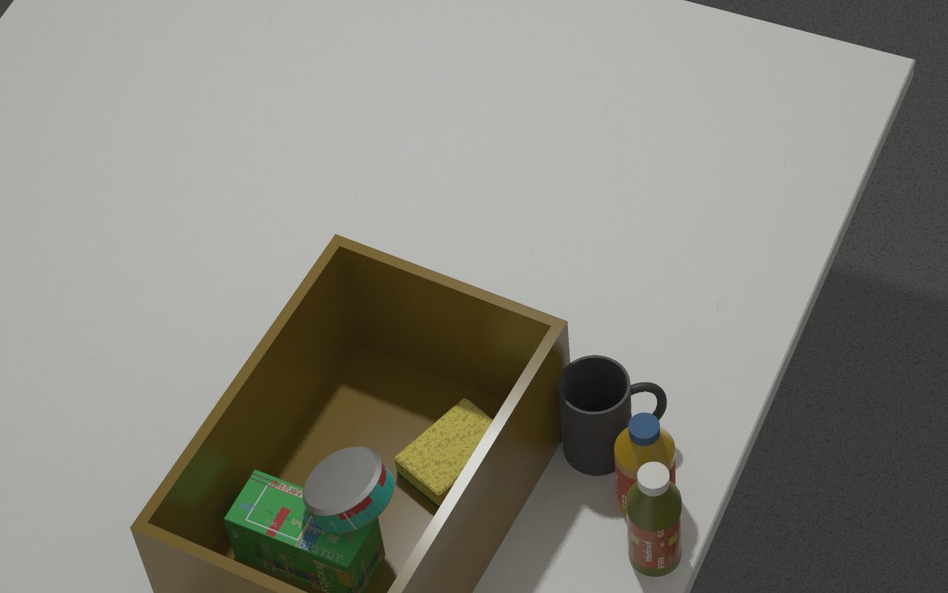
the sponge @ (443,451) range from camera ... 2.32 m
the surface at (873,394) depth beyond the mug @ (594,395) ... 0.79 m
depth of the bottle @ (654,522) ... 2.17 m
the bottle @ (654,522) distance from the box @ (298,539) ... 0.34 m
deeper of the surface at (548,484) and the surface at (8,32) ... the surface at (8,32)
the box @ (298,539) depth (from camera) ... 2.22 m
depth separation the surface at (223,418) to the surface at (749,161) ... 0.36 m
